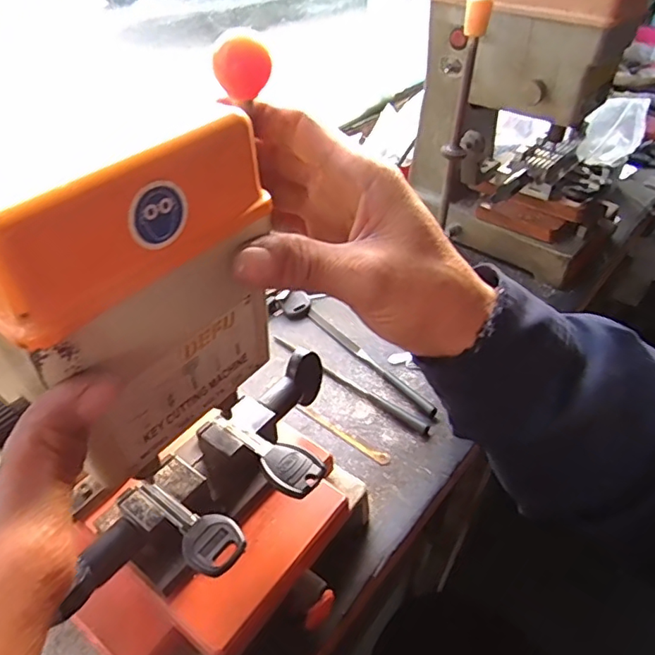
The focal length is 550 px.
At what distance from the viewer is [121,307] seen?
194 mm

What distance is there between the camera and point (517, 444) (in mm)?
287

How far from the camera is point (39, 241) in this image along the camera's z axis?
0.160m

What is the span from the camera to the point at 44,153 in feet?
2.094

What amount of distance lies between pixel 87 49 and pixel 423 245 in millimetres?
528

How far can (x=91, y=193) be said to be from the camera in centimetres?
16.8

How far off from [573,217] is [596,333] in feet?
1.001

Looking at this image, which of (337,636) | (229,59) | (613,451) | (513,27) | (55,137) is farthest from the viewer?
(55,137)

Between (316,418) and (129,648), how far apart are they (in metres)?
0.218

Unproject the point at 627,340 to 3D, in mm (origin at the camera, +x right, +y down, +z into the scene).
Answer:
(154, 6, 278)

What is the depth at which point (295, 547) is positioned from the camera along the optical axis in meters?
0.299

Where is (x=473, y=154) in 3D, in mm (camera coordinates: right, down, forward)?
(150, -177, 553)

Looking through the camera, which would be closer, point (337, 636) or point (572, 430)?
point (572, 430)

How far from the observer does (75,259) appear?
17.1 cm

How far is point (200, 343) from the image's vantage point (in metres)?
0.240

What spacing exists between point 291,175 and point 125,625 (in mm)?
246

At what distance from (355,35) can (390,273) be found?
0.642m

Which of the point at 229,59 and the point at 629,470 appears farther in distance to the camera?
the point at 629,470

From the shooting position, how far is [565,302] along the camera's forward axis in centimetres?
55.4

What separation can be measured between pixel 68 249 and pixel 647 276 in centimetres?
117.2

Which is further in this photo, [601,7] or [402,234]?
[601,7]

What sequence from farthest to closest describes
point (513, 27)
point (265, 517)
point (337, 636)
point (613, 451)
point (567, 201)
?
point (567, 201), point (513, 27), point (337, 636), point (265, 517), point (613, 451)

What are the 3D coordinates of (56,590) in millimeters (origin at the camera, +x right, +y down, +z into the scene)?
(-75, 73, 155)
